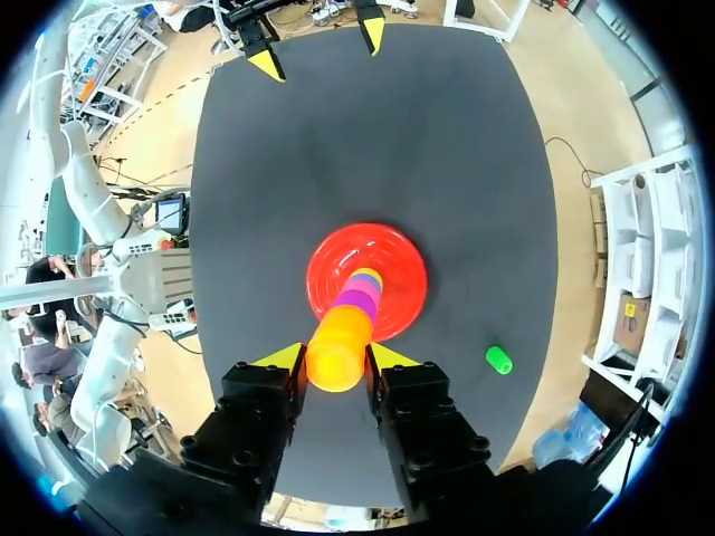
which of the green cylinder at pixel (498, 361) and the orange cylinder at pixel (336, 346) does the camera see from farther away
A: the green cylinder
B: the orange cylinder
A
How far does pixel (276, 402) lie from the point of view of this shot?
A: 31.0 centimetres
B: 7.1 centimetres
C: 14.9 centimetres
B
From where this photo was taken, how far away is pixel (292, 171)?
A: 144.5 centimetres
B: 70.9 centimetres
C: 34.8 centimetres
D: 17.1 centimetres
C
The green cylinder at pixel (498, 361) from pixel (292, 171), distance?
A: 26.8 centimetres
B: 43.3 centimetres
B
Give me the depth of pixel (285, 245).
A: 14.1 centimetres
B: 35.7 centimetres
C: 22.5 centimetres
B
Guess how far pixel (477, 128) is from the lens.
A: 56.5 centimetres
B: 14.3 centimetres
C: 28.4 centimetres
C
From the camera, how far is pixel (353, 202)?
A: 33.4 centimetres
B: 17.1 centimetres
A
